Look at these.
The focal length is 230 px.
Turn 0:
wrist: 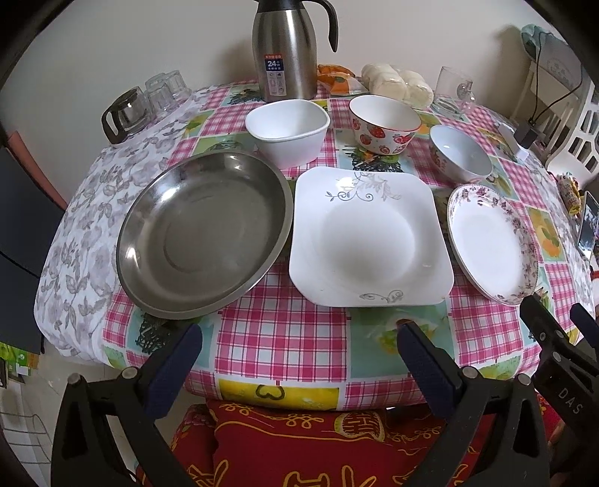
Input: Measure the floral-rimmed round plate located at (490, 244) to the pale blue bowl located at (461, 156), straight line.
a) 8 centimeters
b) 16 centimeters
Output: b
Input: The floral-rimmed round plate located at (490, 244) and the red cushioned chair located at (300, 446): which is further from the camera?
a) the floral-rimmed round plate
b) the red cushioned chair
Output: a
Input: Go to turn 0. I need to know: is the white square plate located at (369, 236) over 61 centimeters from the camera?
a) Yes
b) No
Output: b
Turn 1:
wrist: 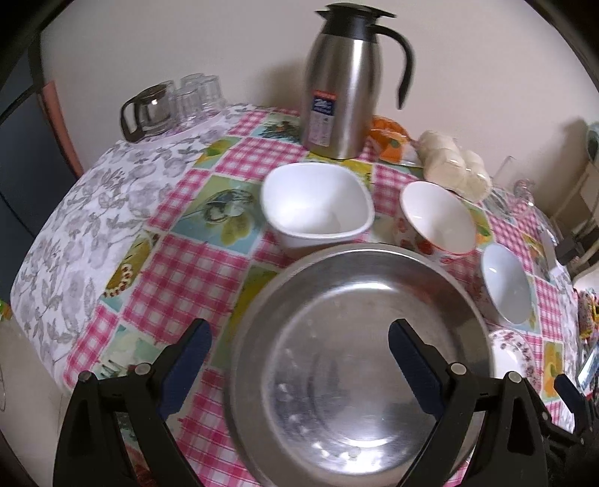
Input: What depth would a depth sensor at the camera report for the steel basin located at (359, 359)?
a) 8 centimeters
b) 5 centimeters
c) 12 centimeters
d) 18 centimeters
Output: d
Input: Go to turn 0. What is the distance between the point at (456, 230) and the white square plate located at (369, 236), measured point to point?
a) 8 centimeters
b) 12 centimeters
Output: b
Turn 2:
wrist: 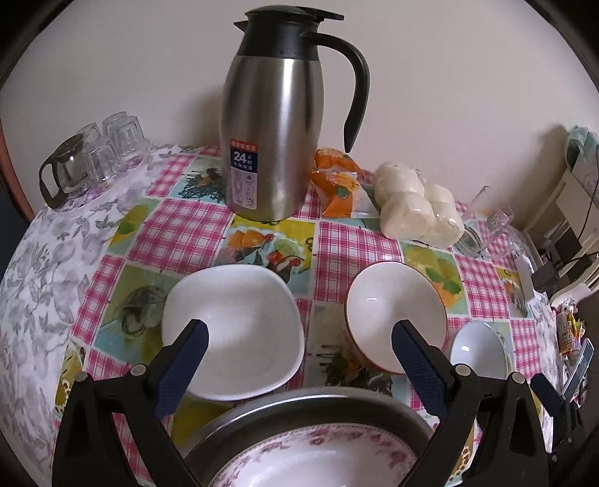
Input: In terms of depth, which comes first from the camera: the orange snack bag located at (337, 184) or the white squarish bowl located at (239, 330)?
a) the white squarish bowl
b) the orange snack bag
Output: a
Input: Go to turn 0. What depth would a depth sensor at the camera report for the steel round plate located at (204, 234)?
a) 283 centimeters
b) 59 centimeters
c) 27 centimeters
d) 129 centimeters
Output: c
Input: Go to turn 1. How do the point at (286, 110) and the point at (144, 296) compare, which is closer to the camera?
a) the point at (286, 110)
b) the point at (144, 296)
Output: b
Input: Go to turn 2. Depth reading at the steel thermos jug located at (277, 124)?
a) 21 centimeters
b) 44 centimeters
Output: a
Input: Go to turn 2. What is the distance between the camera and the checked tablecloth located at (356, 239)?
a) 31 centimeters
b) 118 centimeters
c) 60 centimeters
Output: a
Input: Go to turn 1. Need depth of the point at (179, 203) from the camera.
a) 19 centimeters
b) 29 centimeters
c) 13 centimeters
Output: b
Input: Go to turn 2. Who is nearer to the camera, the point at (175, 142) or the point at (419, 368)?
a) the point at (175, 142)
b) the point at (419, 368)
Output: b
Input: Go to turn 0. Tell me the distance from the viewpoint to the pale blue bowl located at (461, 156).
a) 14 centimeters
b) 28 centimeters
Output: b
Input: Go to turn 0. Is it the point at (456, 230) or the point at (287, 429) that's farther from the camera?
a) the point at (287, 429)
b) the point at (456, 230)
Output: b
